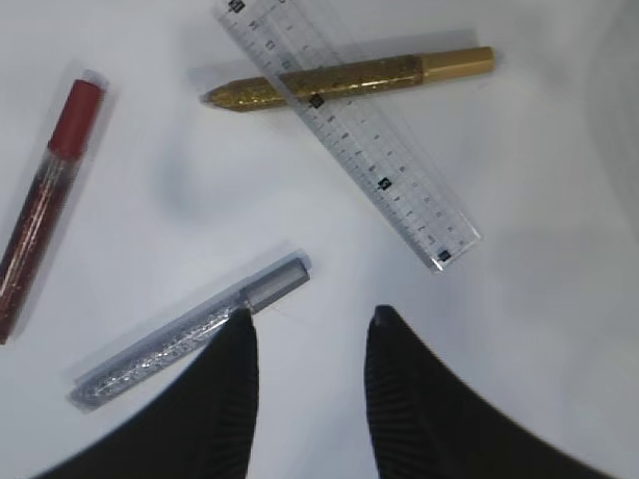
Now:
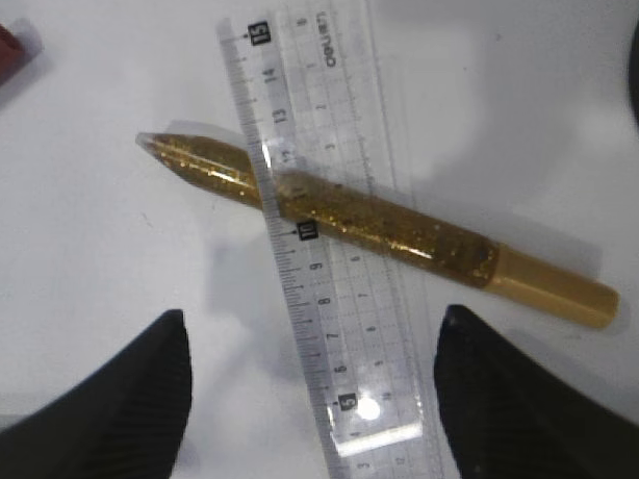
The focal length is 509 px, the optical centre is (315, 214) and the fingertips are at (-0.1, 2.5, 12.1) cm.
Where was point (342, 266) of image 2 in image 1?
[345, 111]
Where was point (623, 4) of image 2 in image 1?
out of view
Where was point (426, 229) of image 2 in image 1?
[377, 66]
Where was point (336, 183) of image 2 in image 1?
[319, 67]
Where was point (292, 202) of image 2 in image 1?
[301, 90]
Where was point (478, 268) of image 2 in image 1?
[413, 72]
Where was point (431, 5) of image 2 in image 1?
out of view
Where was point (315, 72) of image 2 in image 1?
[277, 10]
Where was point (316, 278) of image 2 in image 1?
[335, 125]
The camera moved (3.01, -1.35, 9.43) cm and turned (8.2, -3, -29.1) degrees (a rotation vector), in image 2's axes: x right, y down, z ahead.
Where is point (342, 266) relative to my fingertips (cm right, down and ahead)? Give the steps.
Same point in image 1: (345, 111)
Lens distortion: small
Corrected for the turn = (345, 111) rotated by (-8.2, 3, 29.1) degrees = (398, 216)
Shift in x = 398 − 342 = 56 px
Pixels from centre = 398 − 315 = 83 px
Depth = (focal length × move right − pixels from centre × move ahead) / shift = (509 × 3.01 − 83 × 9.43) / 56 = (1532.09 − 782.69) / 56 = 749.4 / 56 = 13.4 cm
Right of the camera = (x − centre x) × depth / focal length = (342 − 315) × 13.4 / 509 = 0.7 cm
Down from the camera = (y − centre y) × depth / focal length = (266 − 214) × 13.4 / 509 = 1.4 cm
Offset = (right, down, depth) − fingertips = (0.7, 1.4, 13.4) − (-0.1, 2.5, 12.1) = (0.8, -1.1, 1.3) cm
Is that point where the fingertips would close? no
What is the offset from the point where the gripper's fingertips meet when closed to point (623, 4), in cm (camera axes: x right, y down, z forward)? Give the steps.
Same point in image 1: out of view, so can't triangulate
Estimated depth ≈ 13.5 cm
Right of the camera = (x − centre x) × depth / focal length = (623 − 315) × 13.5 / 509 = 8.2 cm
Down from the camera = (y − centre y) × depth / focal length = (4 − 214) × 13.5 / 509 = -5.6 cm
Offset = (right, down, depth) − fingertips = (8.2, -5.6, 13.5) − (-0.1, 2.5, 12.1) = (8.3, -8.1, 1.4) cm
Is that point where the fingertips would close? no
